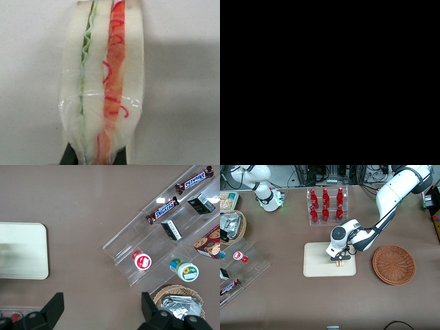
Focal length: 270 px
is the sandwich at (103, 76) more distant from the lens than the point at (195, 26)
nope
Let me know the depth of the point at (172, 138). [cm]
about 22.4 cm
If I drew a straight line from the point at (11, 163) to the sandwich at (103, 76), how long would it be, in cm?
about 13.5 cm
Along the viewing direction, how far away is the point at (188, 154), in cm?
about 22.8 cm
